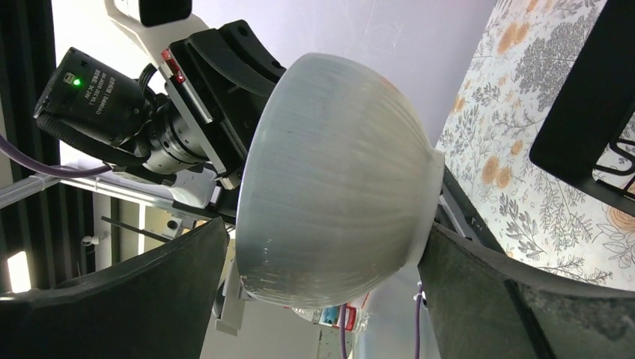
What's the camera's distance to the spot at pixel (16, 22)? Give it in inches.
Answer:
68.0 in
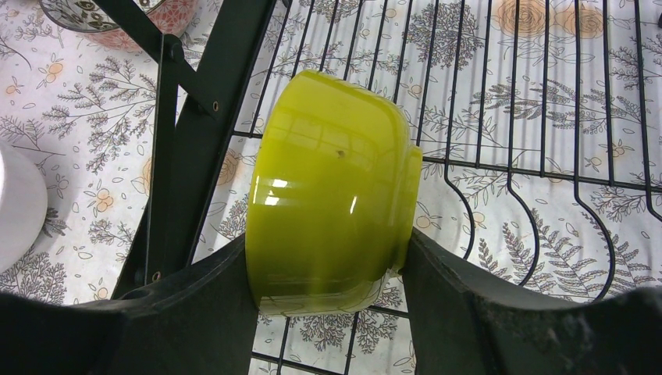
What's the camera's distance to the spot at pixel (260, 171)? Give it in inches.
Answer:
4.1 in
